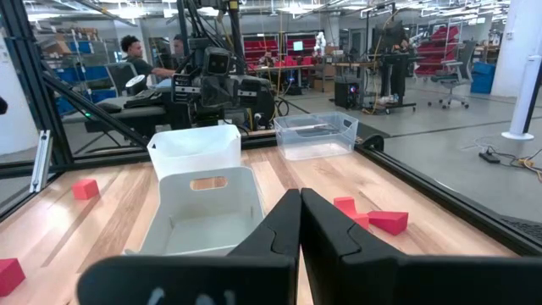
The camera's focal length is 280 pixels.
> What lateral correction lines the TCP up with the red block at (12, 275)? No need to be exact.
Left: 32 centimeters
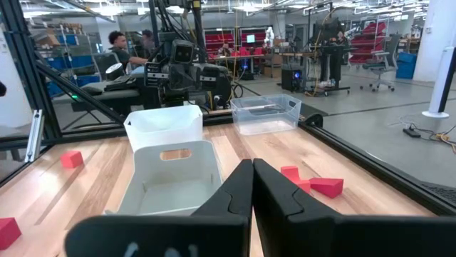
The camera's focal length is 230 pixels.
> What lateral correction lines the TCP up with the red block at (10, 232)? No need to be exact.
Left: 32 centimeters
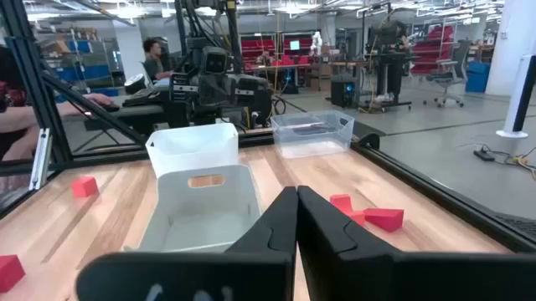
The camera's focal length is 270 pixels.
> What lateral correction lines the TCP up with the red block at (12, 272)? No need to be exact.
Left: 32 centimeters
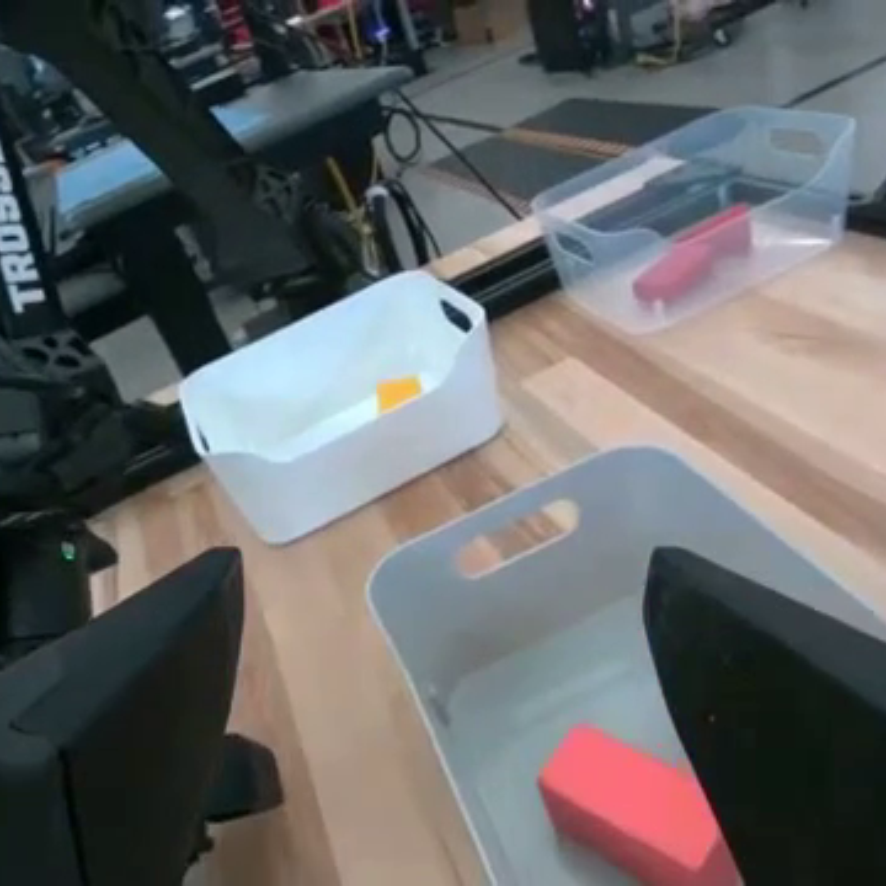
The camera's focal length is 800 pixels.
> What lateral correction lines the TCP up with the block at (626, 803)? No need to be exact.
Right: 7 centimeters
